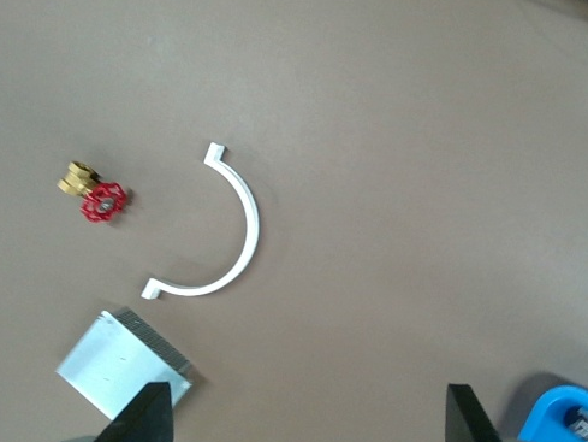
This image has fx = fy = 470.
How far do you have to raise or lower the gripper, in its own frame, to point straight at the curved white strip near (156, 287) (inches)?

Down 1.3 inches

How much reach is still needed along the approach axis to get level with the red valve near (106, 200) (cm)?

~36.4 centimeters

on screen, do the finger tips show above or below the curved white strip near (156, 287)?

Below

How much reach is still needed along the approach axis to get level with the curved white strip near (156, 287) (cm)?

~37.4 centimeters

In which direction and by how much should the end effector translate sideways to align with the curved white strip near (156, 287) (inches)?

Left 7.9 inches

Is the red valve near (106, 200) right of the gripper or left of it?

Left

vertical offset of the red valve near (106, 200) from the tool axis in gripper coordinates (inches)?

Up 2.6 inches

